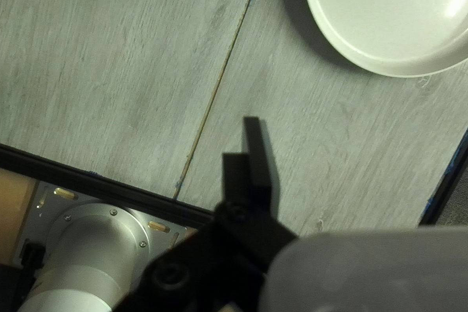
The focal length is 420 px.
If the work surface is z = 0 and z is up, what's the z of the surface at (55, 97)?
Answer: 0.0cm
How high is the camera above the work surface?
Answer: 48.3cm
